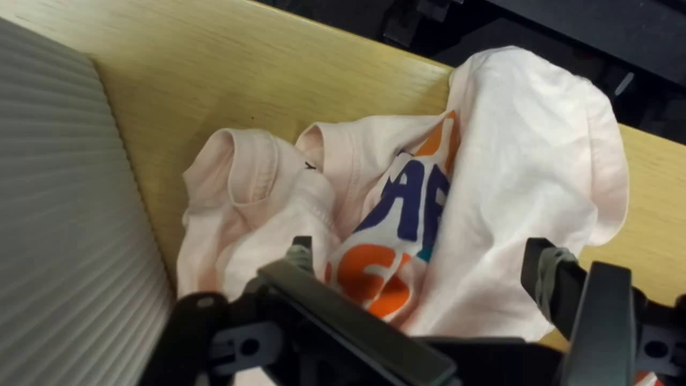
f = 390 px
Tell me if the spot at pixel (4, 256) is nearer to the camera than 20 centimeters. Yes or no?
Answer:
yes
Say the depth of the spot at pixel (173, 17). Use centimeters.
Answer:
The camera is 21.9 centimeters from the spot at pixel (173, 17).
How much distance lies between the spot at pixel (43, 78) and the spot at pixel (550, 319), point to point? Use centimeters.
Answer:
I get 22.6 centimeters.
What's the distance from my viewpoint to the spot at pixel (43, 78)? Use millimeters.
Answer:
Around 169 millimeters.
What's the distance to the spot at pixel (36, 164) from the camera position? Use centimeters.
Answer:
Roughly 14.8 centimeters.
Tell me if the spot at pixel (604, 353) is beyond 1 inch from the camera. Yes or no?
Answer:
yes
